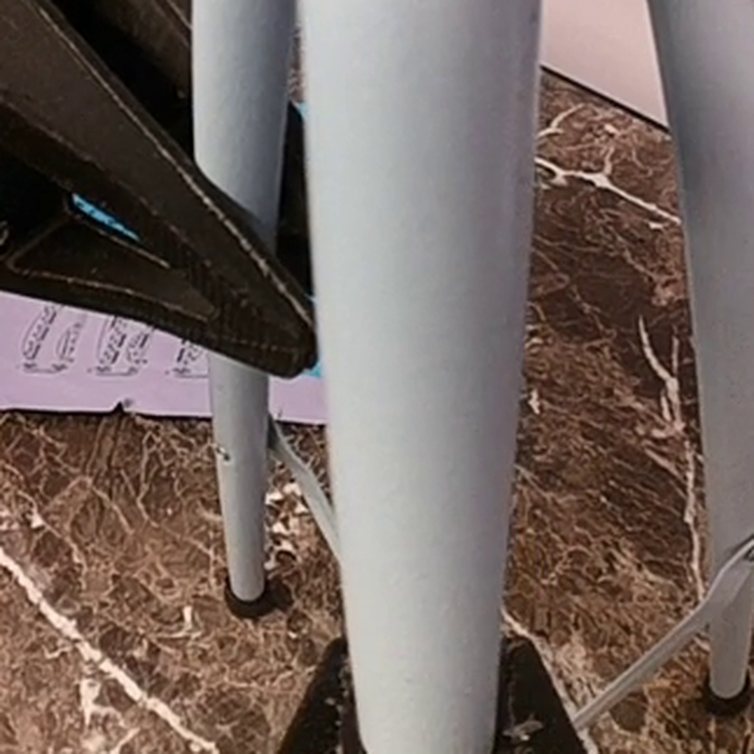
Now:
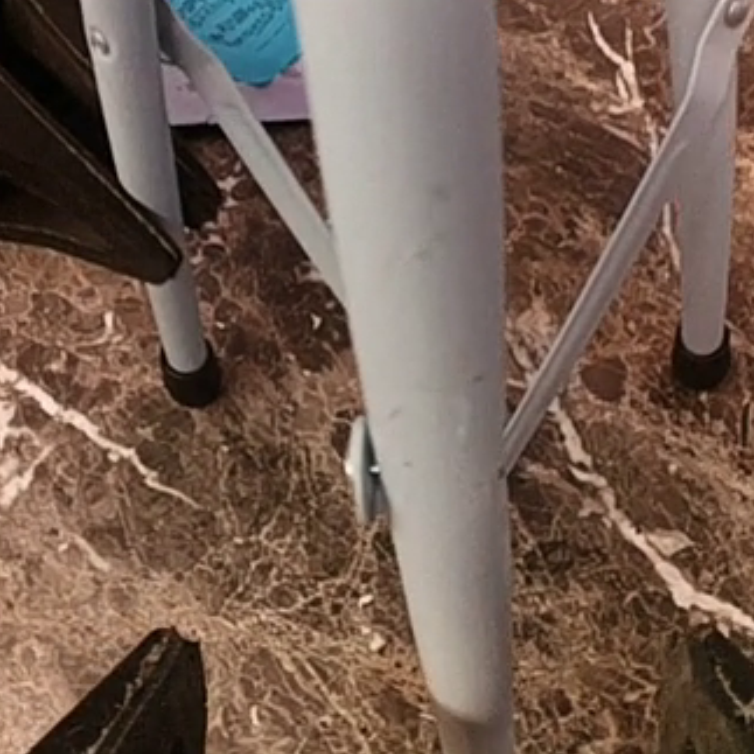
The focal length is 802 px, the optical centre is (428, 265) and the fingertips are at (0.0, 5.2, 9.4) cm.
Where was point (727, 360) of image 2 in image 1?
[743, 702]
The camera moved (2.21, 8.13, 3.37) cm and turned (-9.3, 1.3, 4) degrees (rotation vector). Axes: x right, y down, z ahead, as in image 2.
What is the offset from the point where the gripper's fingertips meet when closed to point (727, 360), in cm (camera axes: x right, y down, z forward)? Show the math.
Match in image 1: (743, 702)
Lens distortion: too large to triangulate
Depth ≈ 25.0 cm
Right of the camera ≈ 9.8 cm
Down from the camera ≈ 3.1 cm
From the fingertips = (right, down, depth) − fingertips = (9.8, 3.1, 25.0) − (0.0, 5.2, 9.4) = (9.8, -2.1, 15.6) cm
Between the fingers? no
